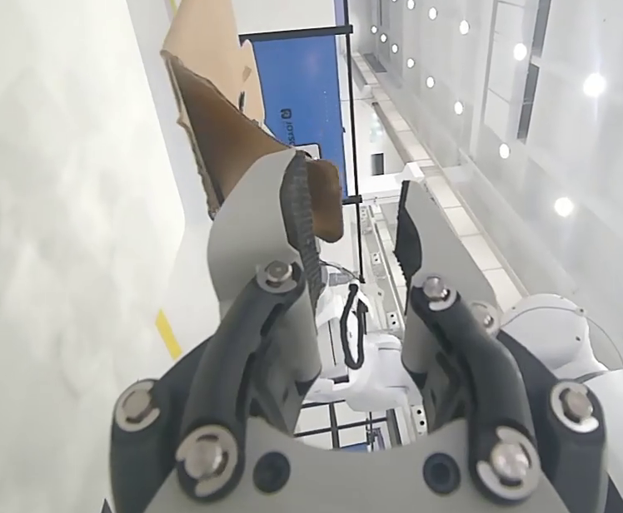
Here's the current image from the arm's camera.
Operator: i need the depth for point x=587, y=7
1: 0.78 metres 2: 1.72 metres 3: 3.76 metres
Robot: 3
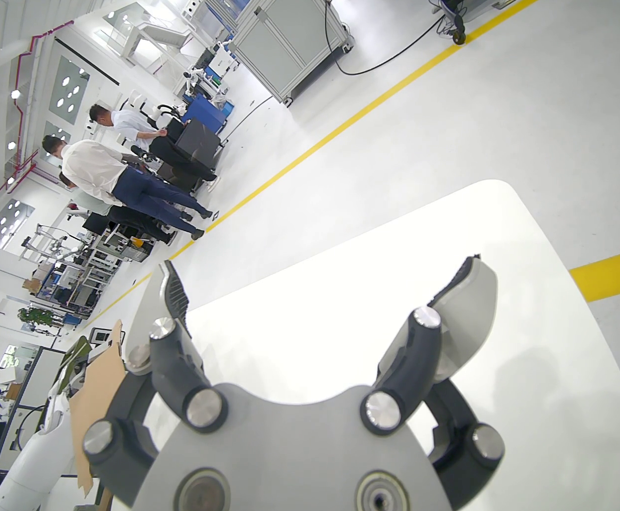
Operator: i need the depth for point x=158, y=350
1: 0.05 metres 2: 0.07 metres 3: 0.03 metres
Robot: 2
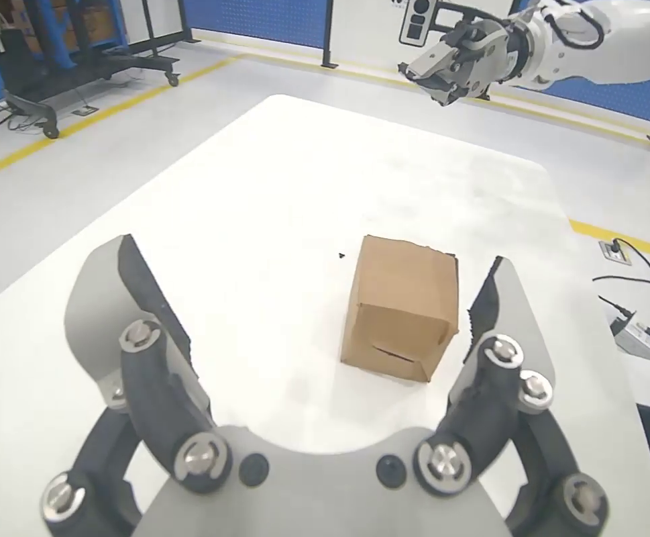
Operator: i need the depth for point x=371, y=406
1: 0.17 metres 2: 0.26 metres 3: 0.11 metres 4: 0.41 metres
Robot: 2
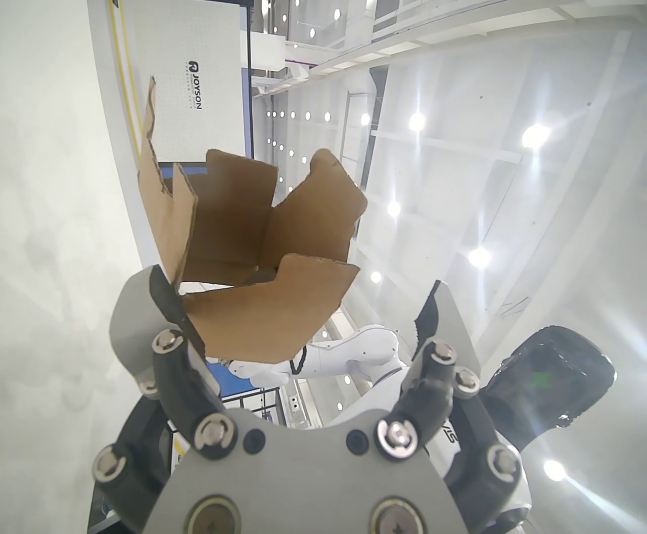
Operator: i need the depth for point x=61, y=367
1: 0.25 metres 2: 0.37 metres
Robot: 1
